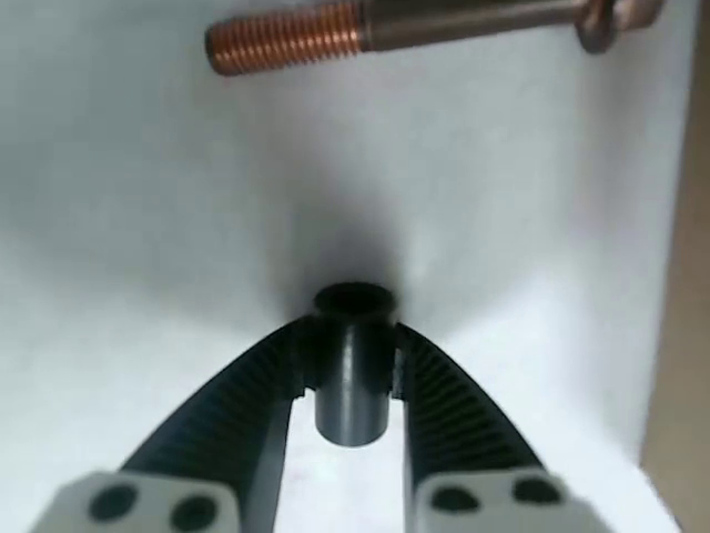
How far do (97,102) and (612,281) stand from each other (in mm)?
117

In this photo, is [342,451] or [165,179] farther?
[342,451]

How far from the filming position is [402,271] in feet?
0.380

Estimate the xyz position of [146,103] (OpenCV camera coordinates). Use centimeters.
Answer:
(-4.3, -3.2, 9.9)

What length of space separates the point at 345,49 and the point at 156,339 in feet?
0.266

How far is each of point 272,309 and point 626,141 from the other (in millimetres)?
85

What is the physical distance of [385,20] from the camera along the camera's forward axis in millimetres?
87

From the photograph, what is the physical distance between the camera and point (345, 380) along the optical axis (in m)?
0.113

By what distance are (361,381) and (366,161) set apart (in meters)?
0.049

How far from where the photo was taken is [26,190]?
10.6 centimetres

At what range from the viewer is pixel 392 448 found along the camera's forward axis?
0.458 feet

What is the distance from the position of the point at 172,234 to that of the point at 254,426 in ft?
0.153

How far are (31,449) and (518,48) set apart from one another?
15.4cm

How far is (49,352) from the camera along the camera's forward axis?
0.405 feet

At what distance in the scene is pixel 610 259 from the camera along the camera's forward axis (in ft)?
0.373

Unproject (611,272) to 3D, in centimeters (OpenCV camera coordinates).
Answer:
(5.7, 0.1, 11.5)

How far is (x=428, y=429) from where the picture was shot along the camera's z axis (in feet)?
0.306

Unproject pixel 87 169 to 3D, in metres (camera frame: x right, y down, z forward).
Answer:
(-0.058, -0.020, 0.105)

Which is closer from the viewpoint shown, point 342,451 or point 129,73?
point 129,73

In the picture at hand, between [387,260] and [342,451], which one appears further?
[342,451]

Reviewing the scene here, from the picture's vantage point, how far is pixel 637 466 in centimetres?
14.0
